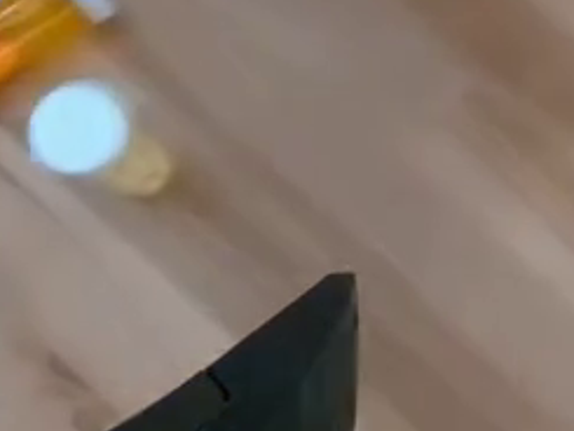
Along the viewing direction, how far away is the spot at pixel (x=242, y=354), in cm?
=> 8.1 cm
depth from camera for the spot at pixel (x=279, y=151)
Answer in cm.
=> 28.3 cm
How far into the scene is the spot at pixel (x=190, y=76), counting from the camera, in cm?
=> 29.1 cm
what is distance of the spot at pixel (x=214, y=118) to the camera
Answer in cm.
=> 28.8 cm
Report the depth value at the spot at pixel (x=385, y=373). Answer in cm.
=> 26.8 cm
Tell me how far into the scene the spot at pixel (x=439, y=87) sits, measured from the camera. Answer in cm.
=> 27.8 cm
